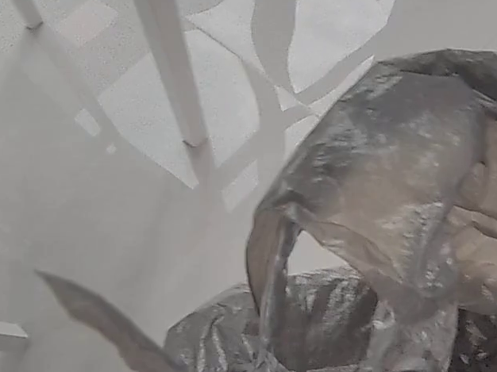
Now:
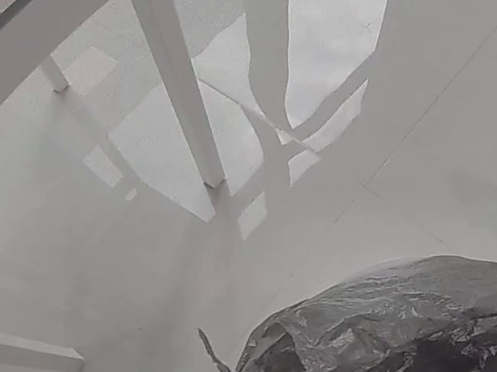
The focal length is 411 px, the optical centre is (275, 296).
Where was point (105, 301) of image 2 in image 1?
[58, 270]
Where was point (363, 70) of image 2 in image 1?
[380, 31]
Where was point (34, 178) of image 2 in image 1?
out of view
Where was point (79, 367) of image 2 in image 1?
[24, 346]
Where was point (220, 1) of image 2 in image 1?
out of view
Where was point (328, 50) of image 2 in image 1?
[342, 5]
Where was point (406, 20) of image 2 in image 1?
out of view
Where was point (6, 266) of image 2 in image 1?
out of view
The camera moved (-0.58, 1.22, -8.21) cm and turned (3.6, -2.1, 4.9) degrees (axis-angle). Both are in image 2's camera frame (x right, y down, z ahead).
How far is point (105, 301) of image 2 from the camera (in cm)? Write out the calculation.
Same point in image 1: (58, 270)
Lens distortion: too large to triangulate
Depth: about 55.7 cm
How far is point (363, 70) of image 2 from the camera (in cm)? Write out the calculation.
Same point in image 1: (380, 31)
Lens distortion: too large to triangulate
Depth: about 63.5 cm
